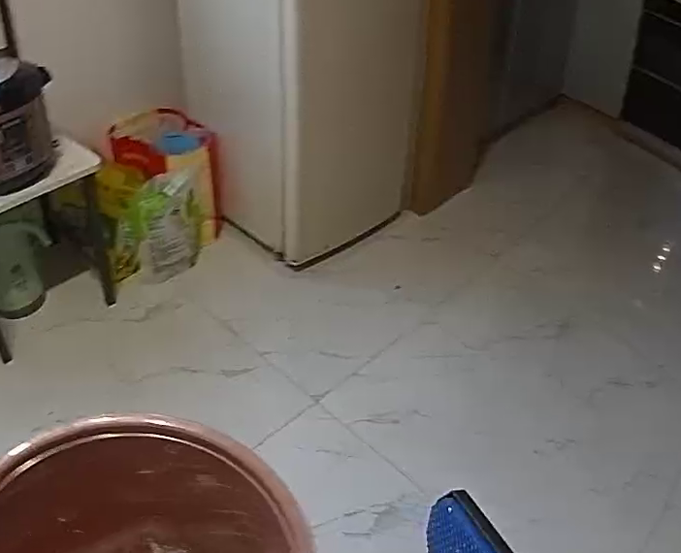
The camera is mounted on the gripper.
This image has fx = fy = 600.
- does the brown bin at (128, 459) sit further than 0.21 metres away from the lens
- yes
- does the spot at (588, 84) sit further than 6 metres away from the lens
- no
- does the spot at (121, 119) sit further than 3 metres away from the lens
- no
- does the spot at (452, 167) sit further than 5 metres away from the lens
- no
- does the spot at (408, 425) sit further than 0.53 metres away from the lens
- yes
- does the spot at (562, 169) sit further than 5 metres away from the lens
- no
